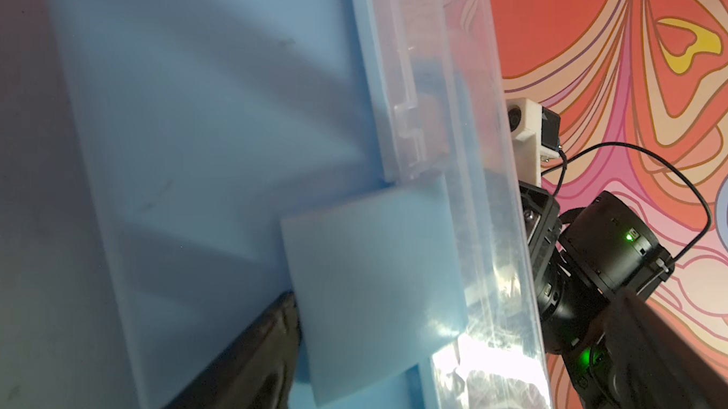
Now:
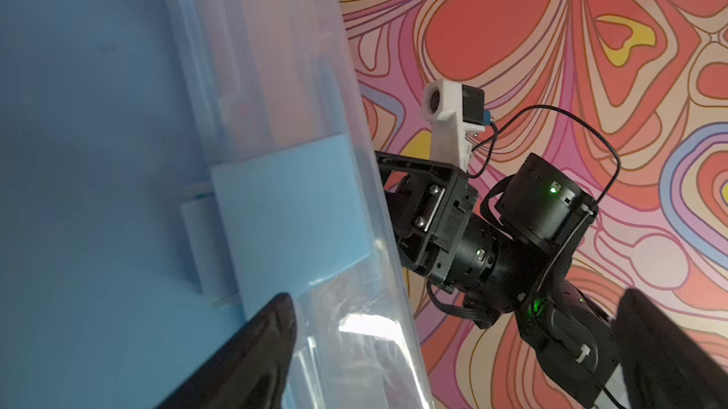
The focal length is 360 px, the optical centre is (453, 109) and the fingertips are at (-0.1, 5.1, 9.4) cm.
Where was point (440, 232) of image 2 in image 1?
[532, 262]
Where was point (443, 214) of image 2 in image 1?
[536, 243]
